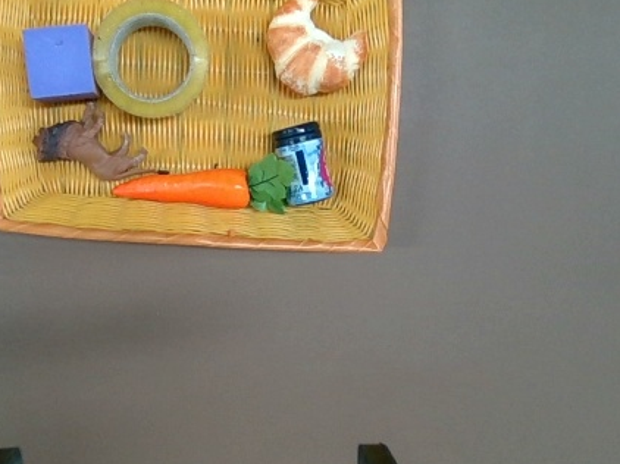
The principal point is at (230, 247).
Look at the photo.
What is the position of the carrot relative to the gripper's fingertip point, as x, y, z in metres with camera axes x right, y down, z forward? [-0.007, -0.122, 0.420]
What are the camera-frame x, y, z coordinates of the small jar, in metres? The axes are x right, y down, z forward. [0.070, -0.104, 0.564]
